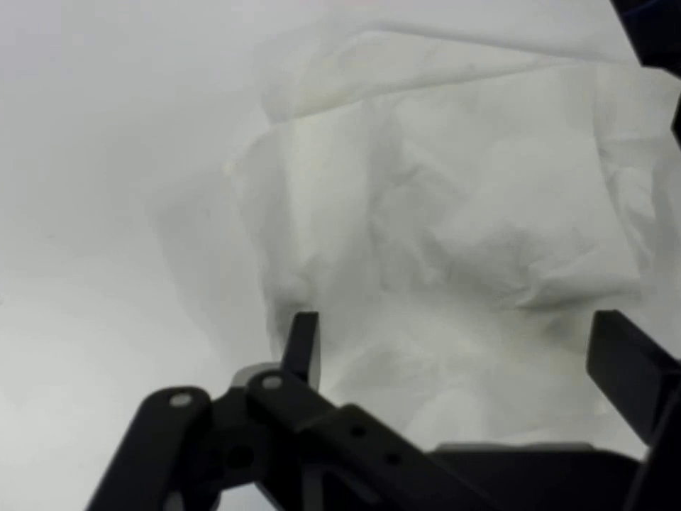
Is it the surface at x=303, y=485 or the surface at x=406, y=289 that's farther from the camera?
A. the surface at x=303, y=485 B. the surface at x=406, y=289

B.

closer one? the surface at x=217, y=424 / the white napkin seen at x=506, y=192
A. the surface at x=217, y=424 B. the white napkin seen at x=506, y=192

A.

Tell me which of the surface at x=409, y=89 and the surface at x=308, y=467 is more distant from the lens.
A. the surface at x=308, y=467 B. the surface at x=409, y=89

B.

